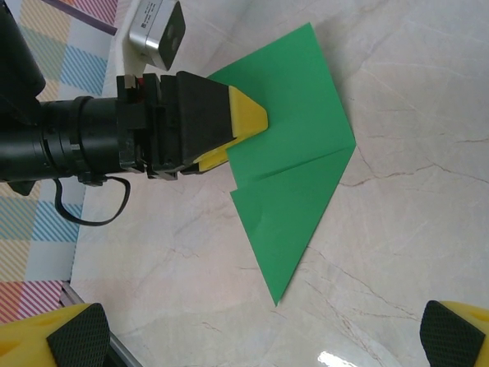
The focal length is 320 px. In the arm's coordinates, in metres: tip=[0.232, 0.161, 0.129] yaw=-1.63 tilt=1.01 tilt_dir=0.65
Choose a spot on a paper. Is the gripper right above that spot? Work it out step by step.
Paper: pixel (288, 169)
Going straight down, the gripper lands at: (423, 297)
Error right in the image ≈ -0.085 m
Error up in the image ≈ 0.091 m
Image right, in the arm's axes = (cos(yaw), sin(yaw)) = (cos(-1.63), sin(-1.63)) = (-0.059, -0.998)
Image up, in the arm's axes = (-sin(yaw), cos(yaw)) = (0.998, -0.059)
Move = error right × image right + error up × image up = -0.085 × (-0.059, -0.998) + 0.091 × (0.998, -0.059) = (0.096, 0.079) m
Goal = tip + move = (0.232, 0.161) + (0.096, 0.079) = (0.328, 0.240) m
Length of the move = √(0.096² + 0.079²) = 0.124 m
Lined up (within 0.02 m)? 0.124 ≥ 0.02, so no
